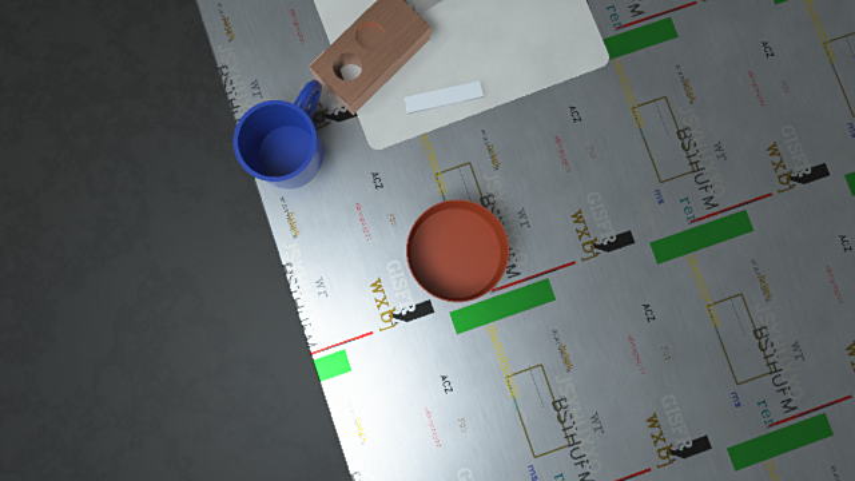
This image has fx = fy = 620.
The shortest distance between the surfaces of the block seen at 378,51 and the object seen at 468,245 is 4.7 inches.
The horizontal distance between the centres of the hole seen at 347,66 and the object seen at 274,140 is 3.8 inches.
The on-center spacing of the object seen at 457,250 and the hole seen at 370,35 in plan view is 8.5 inches.
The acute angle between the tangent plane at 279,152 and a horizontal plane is 0 degrees.
